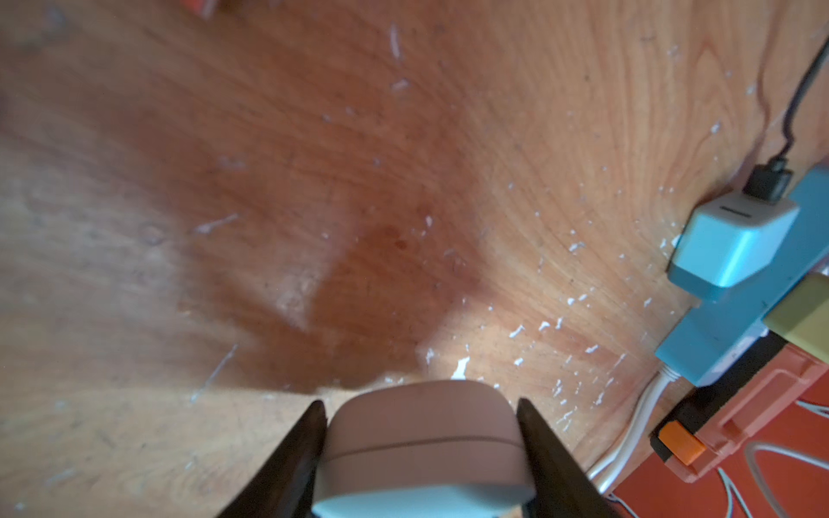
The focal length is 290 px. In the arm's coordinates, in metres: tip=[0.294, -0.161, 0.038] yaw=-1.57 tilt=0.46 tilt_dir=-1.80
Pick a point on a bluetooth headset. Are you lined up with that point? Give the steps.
Bluetooth headset: at (422, 430)
Where the gripper would land: (396, 364)
Offset right in the picture ≈ -0.006 m (measured parallel to the ground, though from here the point appears right of the landing spot)
Offset up in the picture ≈ 0.022 m (measured parallel to the ground, though from here the point appears below the landing spot)
Picture right, in the arm's axes = (cos(yaw), sin(yaw)) = (cos(-1.57), sin(-1.57)) = (0.001, -1.000)
Picture up, in the arm's axes = (-sin(yaw), cos(yaw)) = (1.000, 0.001)
Move = offset right * picture right + offset up * picture up = -0.006 * (0.001, -1.000) + 0.022 * (1.000, 0.001) = (0.022, 0.006) m
Goal = tip + move = (0.294, -0.161) + (0.022, 0.006) = (0.316, -0.155) m
Length of the move = sqrt(0.022^2 + 0.006^2) = 0.023 m
Lined up (within 0.02 m)? 0.023 >= 0.02, so no
